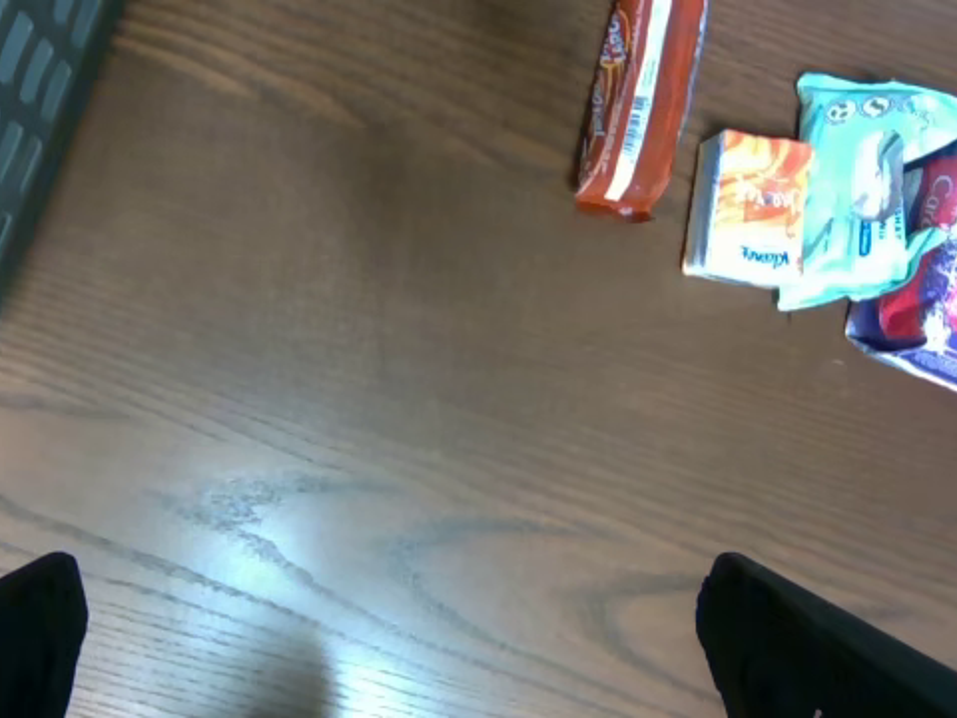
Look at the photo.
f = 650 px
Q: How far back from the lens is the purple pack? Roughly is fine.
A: 32 centimetres
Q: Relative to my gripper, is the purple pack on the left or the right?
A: Right
